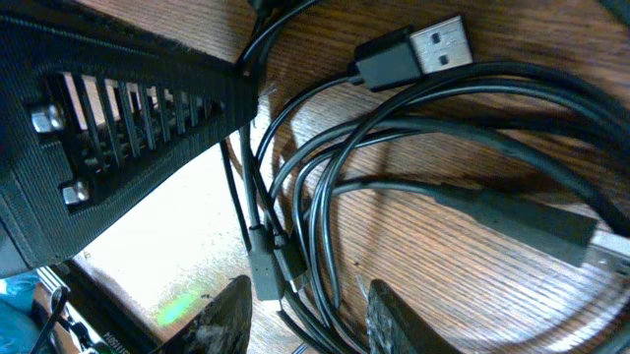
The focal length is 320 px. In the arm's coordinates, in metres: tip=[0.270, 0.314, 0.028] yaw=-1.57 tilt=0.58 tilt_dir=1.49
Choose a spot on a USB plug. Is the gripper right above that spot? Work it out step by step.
USB plug: pixel (406, 54)
Where the gripper would land: (365, 235)
Offset right in the picture ≈ 0.012 m
Offset up in the picture ≈ 0.066 m
Picture right, in the arm's axes = (cos(yaw), sin(yaw)) = (cos(-1.57), sin(-1.57)) = (0.001, -1.000)
Picture up, in the arm's axes = (-sin(yaw), cos(yaw)) = (1.000, 0.001)
Move = offset right · picture right + offset up · picture up = 0.012 · (0.001, -1.000) + 0.066 · (1.000, 0.001) = (0.066, -0.012) m
Target = tip + move = (0.270, 0.314) + (0.066, -0.012) = (0.336, 0.302) m
Length of the move = √(0.066² + (-0.012)²) = 0.067 m
Lined up (within 0.02 m)? 0.067 ≥ 0.02, so no
